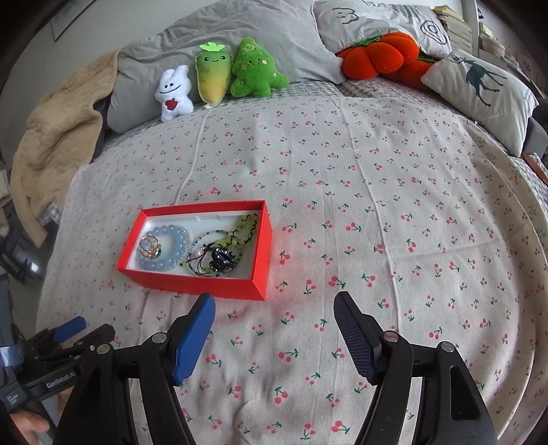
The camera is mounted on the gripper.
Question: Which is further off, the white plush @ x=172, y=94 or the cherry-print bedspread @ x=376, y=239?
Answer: The white plush is farther.

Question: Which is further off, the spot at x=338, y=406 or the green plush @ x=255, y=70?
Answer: The green plush @ x=255, y=70 is farther.

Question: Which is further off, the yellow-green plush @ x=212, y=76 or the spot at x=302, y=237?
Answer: The yellow-green plush @ x=212, y=76 is farther.

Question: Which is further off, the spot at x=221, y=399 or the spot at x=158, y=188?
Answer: The spot at x=158, y=188 is farther.

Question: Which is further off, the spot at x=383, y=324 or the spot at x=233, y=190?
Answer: The spot at x=233, y=190 is farther.

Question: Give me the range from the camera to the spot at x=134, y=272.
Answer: The camera is 20.0 centimetres from the spot at x=134, y=272.

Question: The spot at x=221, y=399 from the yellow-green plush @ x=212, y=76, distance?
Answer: Around 67.9 centimetres, point to point.

